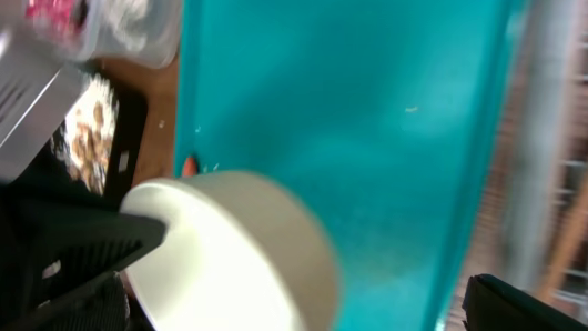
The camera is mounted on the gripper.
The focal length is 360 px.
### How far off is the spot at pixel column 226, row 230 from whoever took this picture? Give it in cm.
It's 14.7 centimetres away.

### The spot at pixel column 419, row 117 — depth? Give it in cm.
It's about 28.2 centimetres away.

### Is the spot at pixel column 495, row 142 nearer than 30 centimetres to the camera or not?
Yes

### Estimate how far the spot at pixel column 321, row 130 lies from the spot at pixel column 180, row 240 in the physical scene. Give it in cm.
roughly 17.7 centimetres

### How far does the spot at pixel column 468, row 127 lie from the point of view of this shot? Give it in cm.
Depth: 26.5 centimetres.

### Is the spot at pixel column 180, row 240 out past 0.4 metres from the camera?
No

